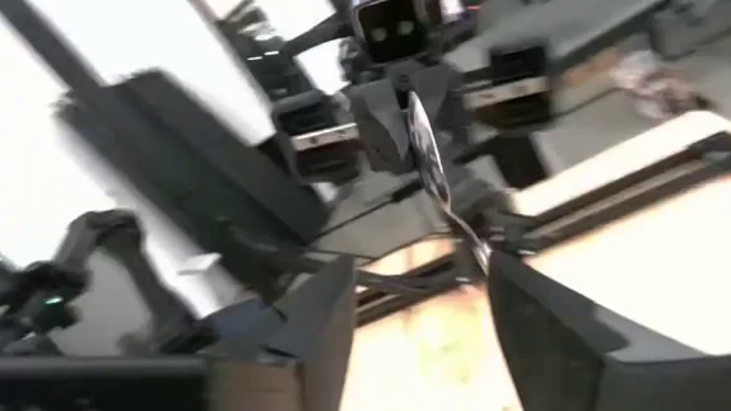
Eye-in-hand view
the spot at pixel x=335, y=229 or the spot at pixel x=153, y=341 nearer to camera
the spot at pixel x=153, y=341
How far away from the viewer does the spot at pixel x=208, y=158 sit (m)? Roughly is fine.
2.9m
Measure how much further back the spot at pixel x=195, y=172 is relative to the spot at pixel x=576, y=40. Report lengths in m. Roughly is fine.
2.0m
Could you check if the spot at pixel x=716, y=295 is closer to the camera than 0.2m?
no
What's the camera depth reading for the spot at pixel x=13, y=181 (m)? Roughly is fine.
2.5m
